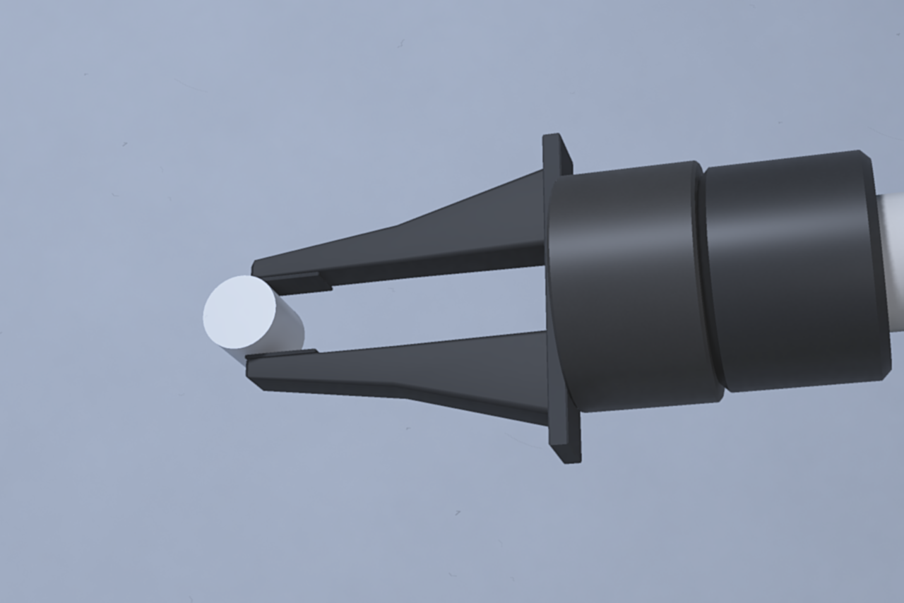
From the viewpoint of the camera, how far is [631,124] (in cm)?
83.8

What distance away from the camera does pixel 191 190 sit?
0.81 m

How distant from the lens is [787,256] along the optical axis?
432mm

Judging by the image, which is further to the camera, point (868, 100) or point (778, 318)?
point (868, 100)

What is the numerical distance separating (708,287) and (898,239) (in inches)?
2.20

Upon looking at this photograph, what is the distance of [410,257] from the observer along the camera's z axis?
0.49 m

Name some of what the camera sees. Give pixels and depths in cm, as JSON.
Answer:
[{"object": "cylinder", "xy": [251, 319], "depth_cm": 49.4}]

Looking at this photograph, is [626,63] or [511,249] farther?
[626,63]

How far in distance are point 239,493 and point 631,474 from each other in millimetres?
192

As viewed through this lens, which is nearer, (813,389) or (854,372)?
(854,372)

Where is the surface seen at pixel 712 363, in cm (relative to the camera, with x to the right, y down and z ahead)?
(7.6, 1.8, 45.1)

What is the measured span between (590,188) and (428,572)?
0.33 meters

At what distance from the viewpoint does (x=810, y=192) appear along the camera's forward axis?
0.44 meters

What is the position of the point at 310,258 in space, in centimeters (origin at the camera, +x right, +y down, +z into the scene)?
(-4.6, -1.4, 50.3)

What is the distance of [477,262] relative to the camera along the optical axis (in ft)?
1.62

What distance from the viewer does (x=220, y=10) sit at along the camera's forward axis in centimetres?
85.9

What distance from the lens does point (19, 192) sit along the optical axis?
0.81 m

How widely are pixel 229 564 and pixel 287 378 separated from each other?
271 mm
